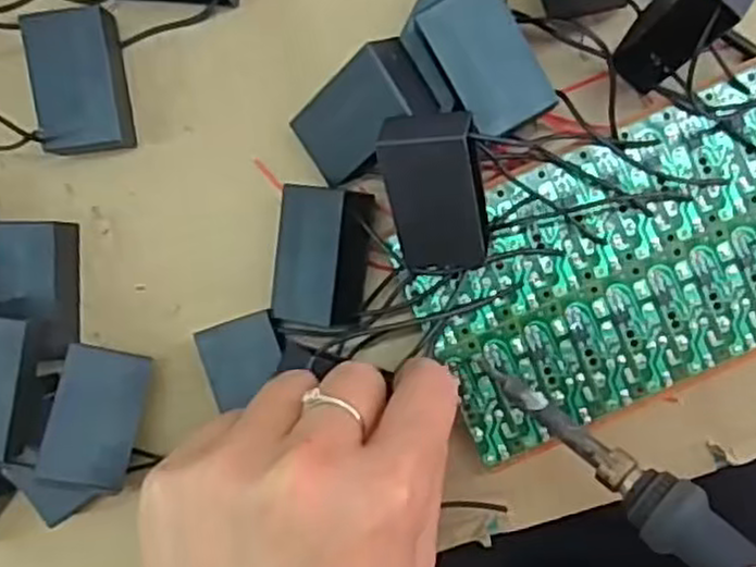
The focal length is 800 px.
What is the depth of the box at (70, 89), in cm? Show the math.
Opposite edges: (65, 8), (90, 152)
Physical size: about 5.3 cm
Size in pixels = sqrt((90 - 65)^2 + (152 - 8)^2) = 146 px
Depth = focal length * physical size / size in pixels = 800 * 5.3 / 146 = 29.0 cm
